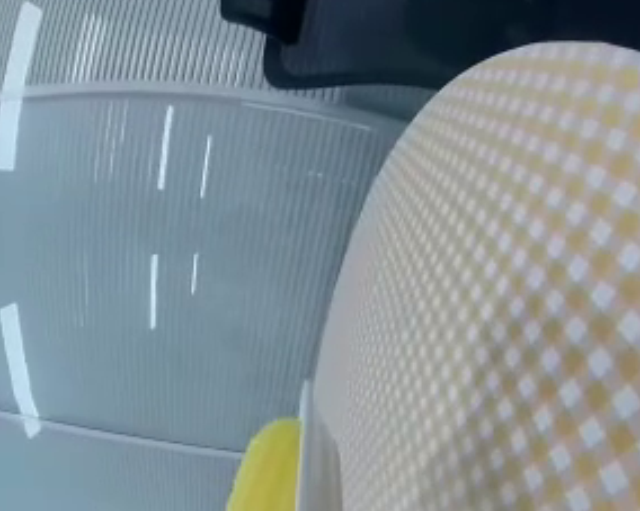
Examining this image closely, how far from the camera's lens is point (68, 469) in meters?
0.941

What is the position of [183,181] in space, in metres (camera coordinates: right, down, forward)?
(-0.345, -0.204, 0.888)

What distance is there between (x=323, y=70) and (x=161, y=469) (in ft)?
4.188

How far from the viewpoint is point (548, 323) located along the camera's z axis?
148 mm

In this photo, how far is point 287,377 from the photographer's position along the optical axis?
3.168 feet

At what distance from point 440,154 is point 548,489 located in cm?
31.1

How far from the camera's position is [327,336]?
2.568 feet

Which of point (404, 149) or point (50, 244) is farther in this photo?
point (50, 244)

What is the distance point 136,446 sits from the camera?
953mm

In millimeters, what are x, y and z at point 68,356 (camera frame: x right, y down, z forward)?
(-797, 264, 903)

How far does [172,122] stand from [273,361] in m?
0.701

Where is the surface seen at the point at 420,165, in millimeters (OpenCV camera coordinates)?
(112, -106, 402)

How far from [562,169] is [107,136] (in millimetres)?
1006

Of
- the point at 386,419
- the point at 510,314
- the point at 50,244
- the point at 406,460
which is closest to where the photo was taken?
the point at 510,314

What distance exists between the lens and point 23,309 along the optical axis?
0.876 metres

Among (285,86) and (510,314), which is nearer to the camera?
(510,314)

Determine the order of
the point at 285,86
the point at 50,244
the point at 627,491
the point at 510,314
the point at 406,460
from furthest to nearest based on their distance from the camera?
the point at 50,244 → the point at 285,86 → the point at 406,460 → the point at 510,314 → the point at 627,491

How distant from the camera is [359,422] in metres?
0.401

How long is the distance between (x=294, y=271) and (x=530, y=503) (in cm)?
84.0

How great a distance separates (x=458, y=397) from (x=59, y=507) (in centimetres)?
169.3

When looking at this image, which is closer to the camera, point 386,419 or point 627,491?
point 627,491

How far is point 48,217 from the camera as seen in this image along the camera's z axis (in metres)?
0.862

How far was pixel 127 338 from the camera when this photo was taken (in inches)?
35.99
